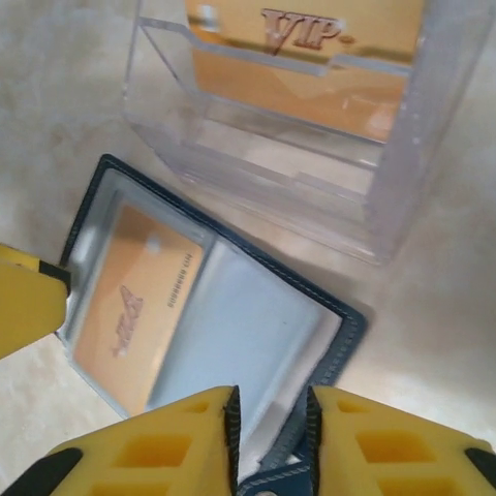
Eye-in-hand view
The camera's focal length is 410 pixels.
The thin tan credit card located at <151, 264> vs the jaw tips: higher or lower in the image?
higher
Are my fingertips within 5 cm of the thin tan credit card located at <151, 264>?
no
